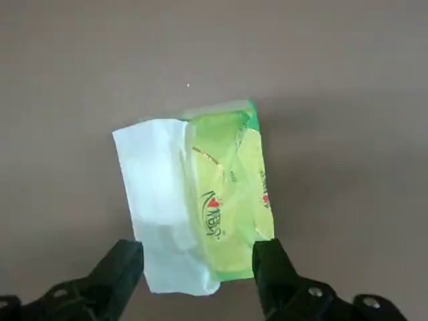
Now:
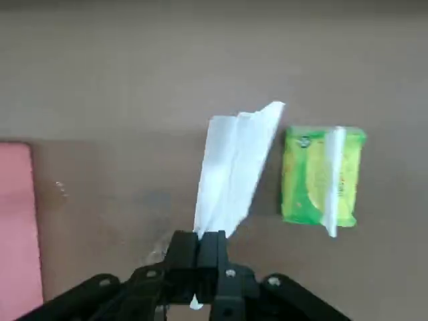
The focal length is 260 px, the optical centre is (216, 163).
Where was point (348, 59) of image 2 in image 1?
out of view
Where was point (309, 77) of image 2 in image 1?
[159, 31]
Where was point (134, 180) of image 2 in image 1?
out of view
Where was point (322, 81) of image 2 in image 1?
[181, 33]
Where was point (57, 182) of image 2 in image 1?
out of view
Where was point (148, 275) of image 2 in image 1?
on the gripper
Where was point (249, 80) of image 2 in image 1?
[63, 56]
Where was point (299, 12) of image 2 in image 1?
out of view
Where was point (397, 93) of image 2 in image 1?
[309, 28]
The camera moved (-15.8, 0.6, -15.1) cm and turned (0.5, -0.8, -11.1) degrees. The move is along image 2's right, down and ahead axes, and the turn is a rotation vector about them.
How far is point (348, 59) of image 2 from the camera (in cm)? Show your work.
Same point in image 1: out of view, so can't triangulate
Estimated depth ~ 36.3 cm
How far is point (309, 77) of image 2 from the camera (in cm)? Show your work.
Same point in image 1: (159, 31)
Lens distortion: small
Without the rotation = (159, 31) rotated by (-0.5, 0.8, 11.1) degrees = (189, 26)
Shift in x = 189 - 309 = -120 px
Pixels from centre = 189 - 216 = -27 px
Depth = (focal length * move right - pixels from centre * move ahead) / shift = (260 * (-15.8) - (-27) * (-15.1)) / (-120) = (-4108 - 407.7) / (-120) = -4515.7 / (-120) = 37.6 cm
